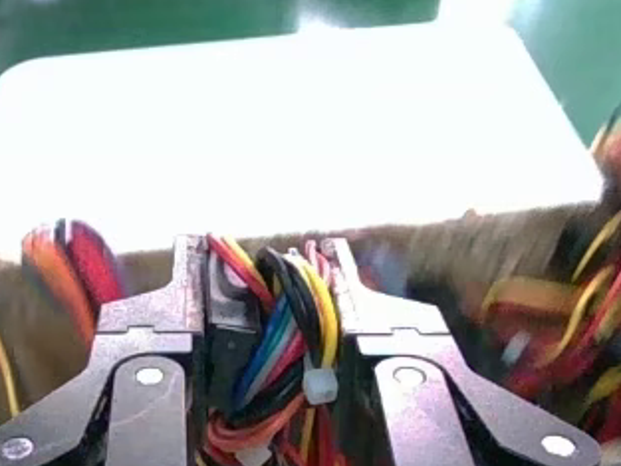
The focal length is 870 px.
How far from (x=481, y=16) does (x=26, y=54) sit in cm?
127.3

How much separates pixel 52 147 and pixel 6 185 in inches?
2.53

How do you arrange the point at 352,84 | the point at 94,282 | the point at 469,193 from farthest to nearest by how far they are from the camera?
1. the point at 352,84
2. the point at 469,193
3. the point at 94,282

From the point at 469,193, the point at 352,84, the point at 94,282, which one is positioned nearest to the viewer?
the point at 94,282

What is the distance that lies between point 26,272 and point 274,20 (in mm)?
2275

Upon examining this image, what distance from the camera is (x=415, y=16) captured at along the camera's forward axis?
2.475m

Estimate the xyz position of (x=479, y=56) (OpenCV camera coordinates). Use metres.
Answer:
(0.170, -0.182, 0.928)

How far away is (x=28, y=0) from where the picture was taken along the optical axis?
8.733 ft

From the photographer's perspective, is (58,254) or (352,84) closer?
(58,254)

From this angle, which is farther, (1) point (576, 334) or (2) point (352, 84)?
(2) point (352, 84)

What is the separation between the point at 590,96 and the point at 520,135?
1445mm

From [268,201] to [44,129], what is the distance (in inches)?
10.17

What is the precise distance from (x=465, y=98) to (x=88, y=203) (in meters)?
0.376

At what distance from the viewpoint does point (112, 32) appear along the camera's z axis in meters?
2.471

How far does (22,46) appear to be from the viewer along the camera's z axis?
2440mm

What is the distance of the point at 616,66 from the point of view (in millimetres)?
2261

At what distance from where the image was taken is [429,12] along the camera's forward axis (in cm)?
248.4

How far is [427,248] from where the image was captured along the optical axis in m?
0.310

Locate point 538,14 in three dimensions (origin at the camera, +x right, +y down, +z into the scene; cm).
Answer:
(60.8, -59.2, 246.4)

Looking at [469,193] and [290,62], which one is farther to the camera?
[290,62]

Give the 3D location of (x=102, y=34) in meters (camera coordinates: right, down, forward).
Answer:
(-0.609, -0.575, 2.474)

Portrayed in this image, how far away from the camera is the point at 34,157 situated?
80.6 centimetres

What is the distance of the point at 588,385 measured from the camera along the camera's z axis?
12.05 inches
